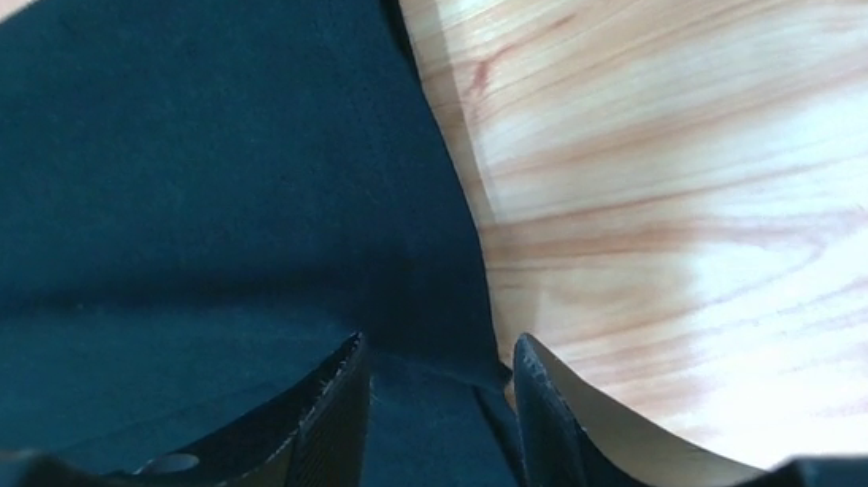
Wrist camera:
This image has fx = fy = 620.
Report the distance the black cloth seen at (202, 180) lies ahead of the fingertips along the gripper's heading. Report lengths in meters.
0.055
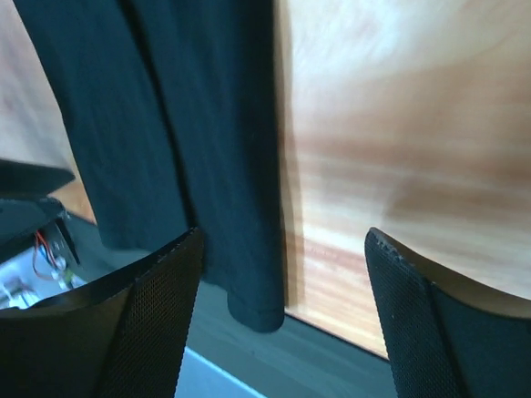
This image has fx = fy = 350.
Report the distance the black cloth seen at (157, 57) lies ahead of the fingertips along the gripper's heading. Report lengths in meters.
0.078
